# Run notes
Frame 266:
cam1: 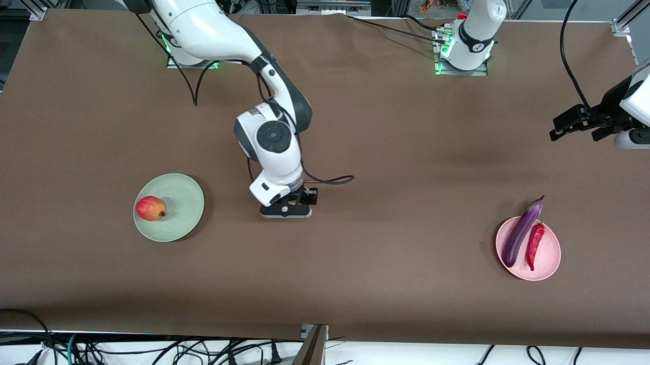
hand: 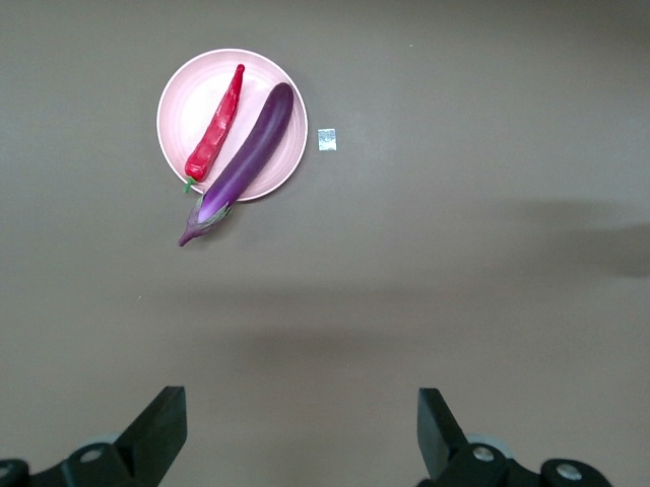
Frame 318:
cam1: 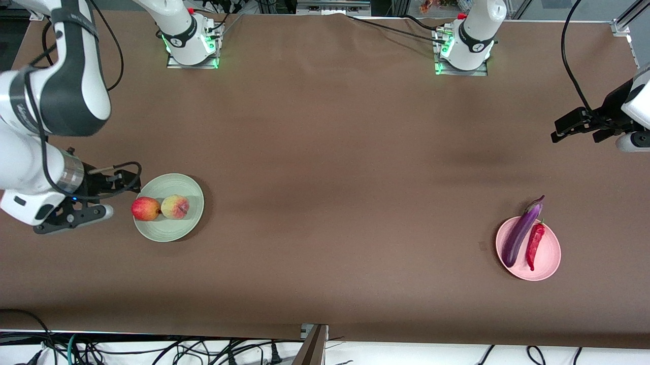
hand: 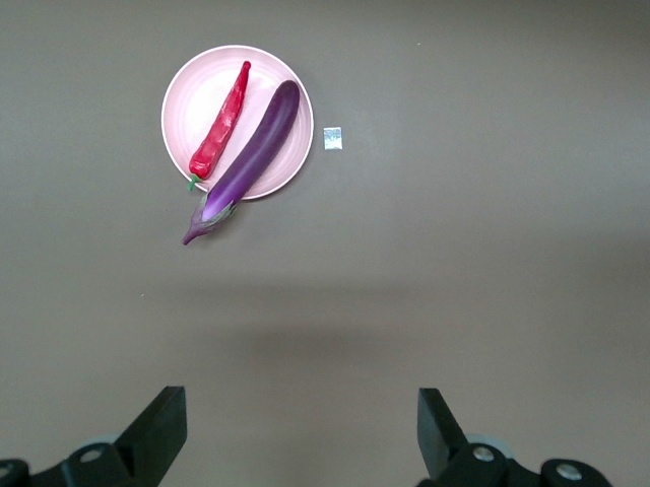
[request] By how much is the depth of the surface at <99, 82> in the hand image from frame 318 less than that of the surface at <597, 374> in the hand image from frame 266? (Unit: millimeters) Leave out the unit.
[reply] 88
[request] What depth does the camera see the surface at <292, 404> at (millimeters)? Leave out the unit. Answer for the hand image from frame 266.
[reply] 591
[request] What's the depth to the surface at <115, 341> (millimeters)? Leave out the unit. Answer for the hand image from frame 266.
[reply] 568
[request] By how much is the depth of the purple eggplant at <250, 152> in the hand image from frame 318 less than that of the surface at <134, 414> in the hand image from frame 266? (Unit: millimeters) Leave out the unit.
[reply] 79
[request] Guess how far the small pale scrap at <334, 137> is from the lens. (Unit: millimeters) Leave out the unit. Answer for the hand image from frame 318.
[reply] 547
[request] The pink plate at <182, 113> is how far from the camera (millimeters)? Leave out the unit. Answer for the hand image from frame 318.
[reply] 524
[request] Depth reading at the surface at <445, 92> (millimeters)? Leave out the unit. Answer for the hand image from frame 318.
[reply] 546
